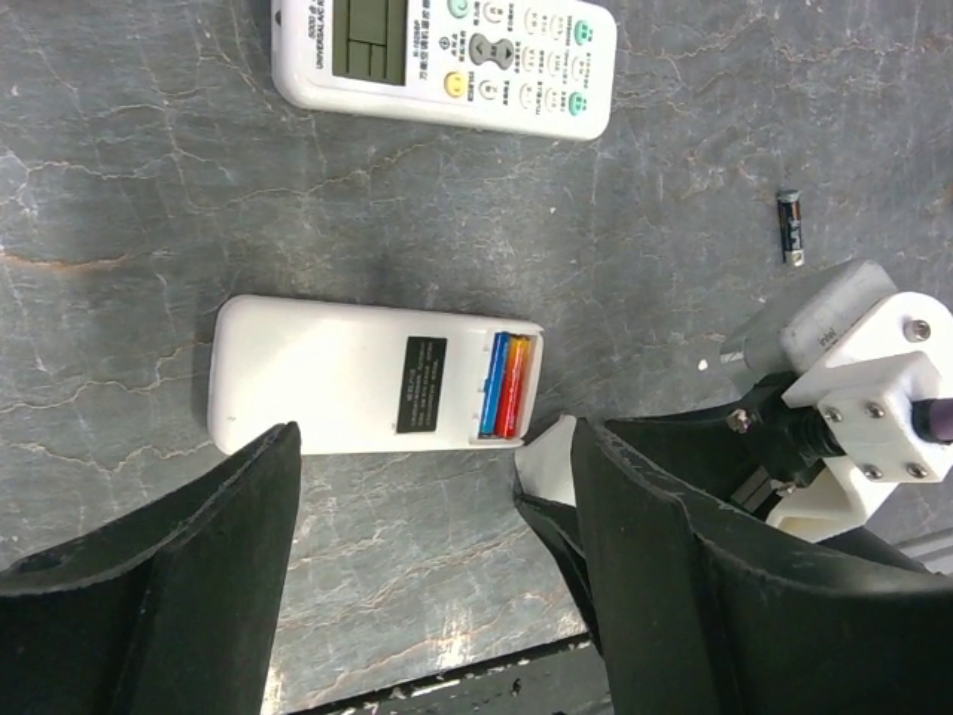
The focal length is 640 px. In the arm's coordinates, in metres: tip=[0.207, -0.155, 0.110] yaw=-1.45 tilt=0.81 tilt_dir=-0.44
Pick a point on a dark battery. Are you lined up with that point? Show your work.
Dark battery: at (789, 197)
Spot straight below the gripper: (320, 371)
Gap right in the picture ≈ 0.268 m
Gap up in the picture ≈ 0.064 m
Picture right, in the arm's axes = (cos(yaw), sin(yaw)) = (cos(-1.45), sin(-1.45)) = (0.121, -0.993)
Picture up, in the arm's axes = (-sin(yaw), cos(yaw)) = (0.993, 0.121)
Move = gap right × picture right + gap up × picture up = 0.268 × (0.121, -0.993) + 0.064 × (0.993, 0.121) = (0.096, -0.258) m
Goal = tip + move = (0.207, -0.155) + (0.096, -0.258) = (0.303, -0.413) m
Distance to move = √(0.096² + (-0.258)²) = 0.275 m
Lined up (within 0.02 m)? 0.275 ≥ 0.02, so no
